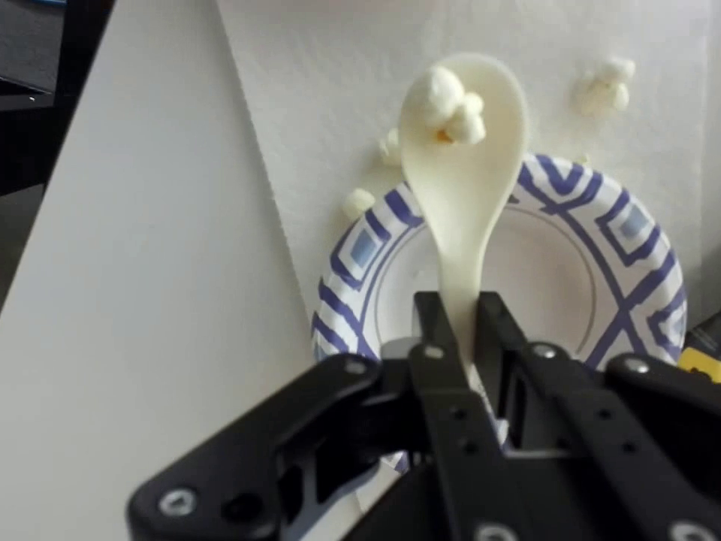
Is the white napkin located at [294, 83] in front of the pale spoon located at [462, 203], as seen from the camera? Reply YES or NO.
NO

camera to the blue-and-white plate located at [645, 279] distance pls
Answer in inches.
I'd say 8.5 in.

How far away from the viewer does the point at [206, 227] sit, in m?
The camera is 0.246 m from the point at [206, 227].

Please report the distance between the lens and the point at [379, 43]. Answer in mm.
Estimated at 217 mm.

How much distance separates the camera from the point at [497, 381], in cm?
About 14.3 cm.

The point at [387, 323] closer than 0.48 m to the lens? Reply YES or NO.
YES

